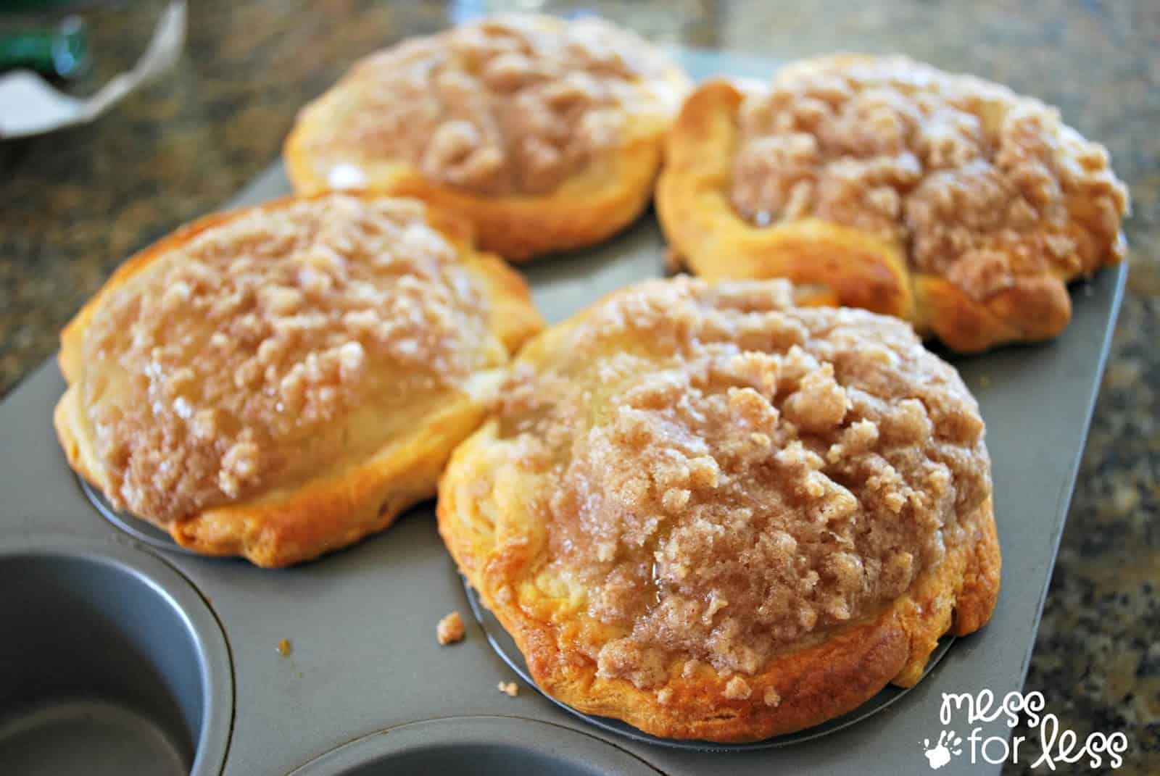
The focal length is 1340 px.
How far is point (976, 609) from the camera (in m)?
0.243
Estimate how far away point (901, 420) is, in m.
0.247
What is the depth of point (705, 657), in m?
0.235
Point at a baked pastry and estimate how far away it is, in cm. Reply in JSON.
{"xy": [725, 509], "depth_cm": 23.7}
